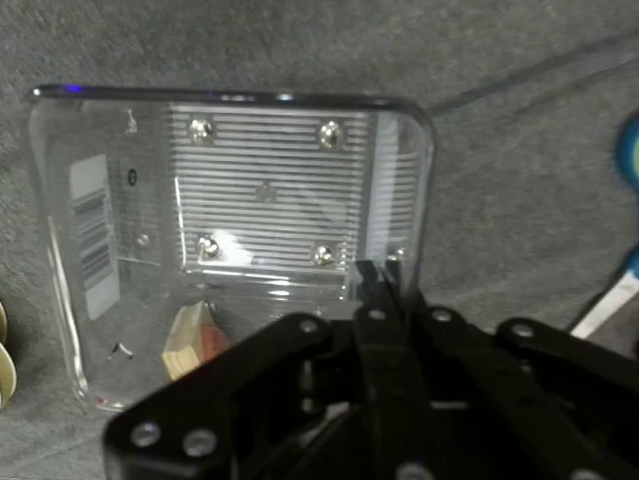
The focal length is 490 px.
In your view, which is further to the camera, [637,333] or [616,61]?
[637,333]

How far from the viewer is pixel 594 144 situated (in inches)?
11.19

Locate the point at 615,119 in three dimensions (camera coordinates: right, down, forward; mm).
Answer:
(164, -67, 279)

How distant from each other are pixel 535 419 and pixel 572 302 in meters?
0.277

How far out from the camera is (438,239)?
306mm

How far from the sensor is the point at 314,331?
117 millimetres

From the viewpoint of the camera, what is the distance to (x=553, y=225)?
1.000 ft

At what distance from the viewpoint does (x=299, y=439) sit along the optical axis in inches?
4.56

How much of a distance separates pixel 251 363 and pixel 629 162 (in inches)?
10.54

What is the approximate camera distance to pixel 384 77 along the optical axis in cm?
26.4

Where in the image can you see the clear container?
(263, 193)

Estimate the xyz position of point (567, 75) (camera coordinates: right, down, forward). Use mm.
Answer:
(132, -88, 267)

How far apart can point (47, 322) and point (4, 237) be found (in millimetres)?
64

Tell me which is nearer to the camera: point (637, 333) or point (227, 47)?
point (227, 47)

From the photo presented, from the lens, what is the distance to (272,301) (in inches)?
9.53

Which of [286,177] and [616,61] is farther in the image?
[616,61]

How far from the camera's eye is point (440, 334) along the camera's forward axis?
12.1 cm

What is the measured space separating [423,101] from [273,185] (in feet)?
0.345
